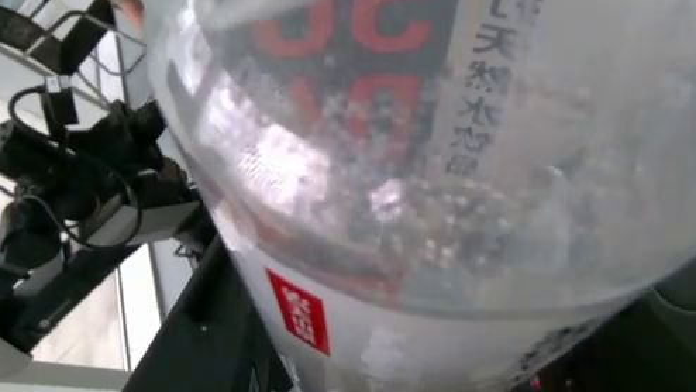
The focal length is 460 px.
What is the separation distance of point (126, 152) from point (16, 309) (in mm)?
246

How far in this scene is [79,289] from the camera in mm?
576

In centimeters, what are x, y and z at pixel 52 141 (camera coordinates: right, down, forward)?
(-31.7, -5.8, 49.2)

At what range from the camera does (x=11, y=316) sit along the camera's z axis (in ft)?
1.835

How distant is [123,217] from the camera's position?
0.535 metres

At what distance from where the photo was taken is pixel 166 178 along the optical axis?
0.560m

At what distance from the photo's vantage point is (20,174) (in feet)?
1.537

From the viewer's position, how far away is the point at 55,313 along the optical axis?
0.581 m

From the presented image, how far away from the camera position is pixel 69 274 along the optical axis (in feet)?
1.844

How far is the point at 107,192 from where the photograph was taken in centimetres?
52.6

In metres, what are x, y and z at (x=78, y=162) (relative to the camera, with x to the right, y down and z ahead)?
(-0.294, -0.036, 0.500)

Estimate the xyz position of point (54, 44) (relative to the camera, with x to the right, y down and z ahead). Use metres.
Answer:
(-1.618, -0.836, 2.530)

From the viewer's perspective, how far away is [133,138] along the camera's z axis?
0.527m
